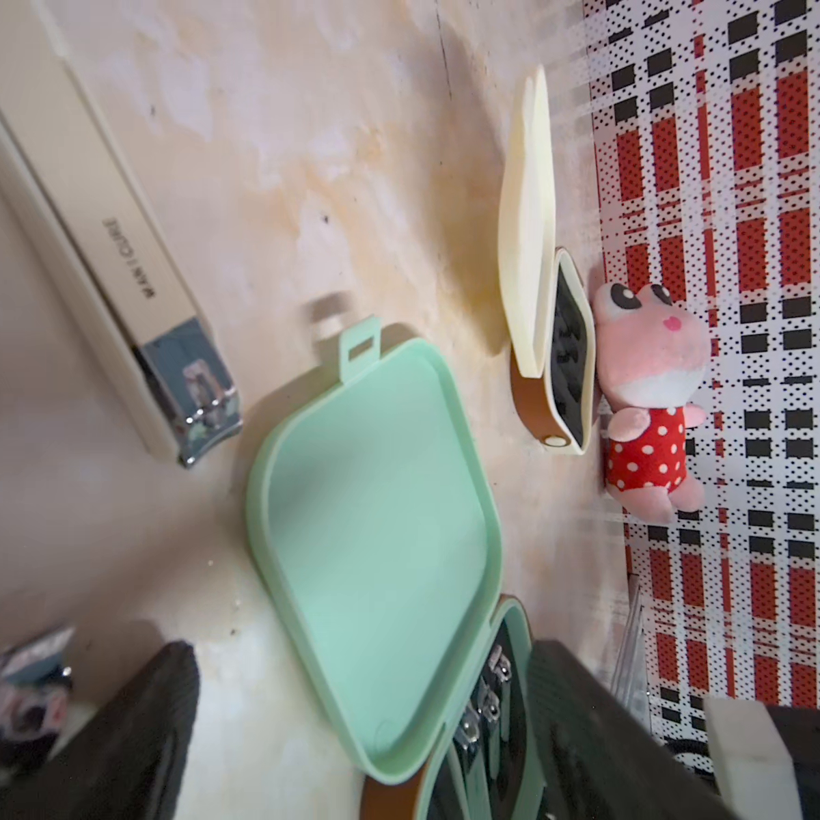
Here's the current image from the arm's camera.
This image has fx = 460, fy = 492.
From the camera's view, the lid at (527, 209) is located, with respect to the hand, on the right.
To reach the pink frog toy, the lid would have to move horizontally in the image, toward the right.
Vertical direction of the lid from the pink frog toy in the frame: up
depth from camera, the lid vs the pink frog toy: closer
